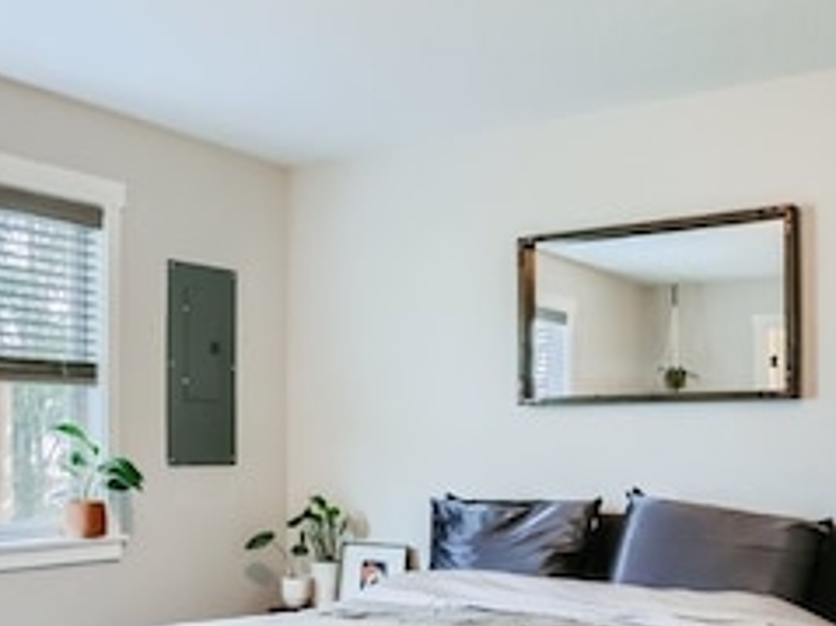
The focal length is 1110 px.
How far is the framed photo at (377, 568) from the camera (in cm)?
432.0
